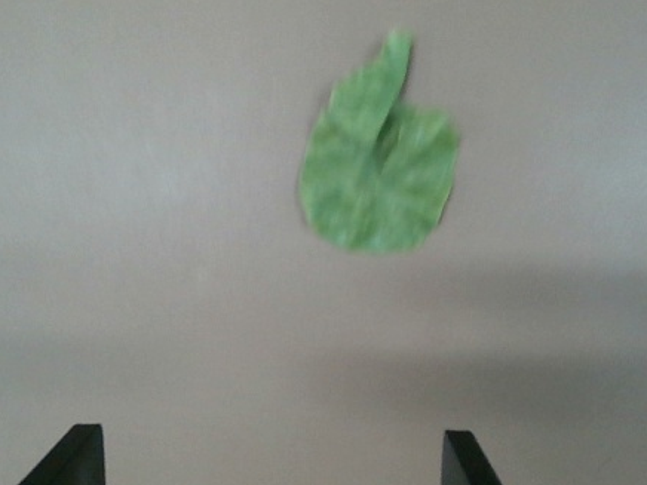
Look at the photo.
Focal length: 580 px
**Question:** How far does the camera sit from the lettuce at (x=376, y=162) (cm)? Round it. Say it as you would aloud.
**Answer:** Forty centimetres

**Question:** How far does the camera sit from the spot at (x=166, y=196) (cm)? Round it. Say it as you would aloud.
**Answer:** Forty-one centimetres

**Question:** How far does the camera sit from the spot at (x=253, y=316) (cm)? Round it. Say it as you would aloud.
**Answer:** Forty-one centimetres

